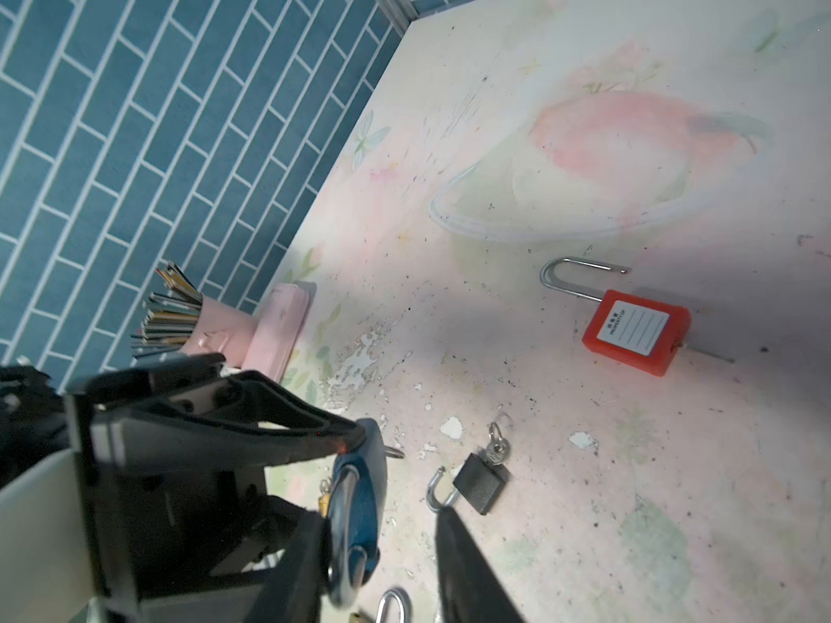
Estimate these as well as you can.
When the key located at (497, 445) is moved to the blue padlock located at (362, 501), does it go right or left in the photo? left
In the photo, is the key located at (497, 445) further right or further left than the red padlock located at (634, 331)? left
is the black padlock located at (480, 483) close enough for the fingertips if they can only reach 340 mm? yes
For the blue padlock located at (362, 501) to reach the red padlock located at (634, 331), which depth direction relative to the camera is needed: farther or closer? farther
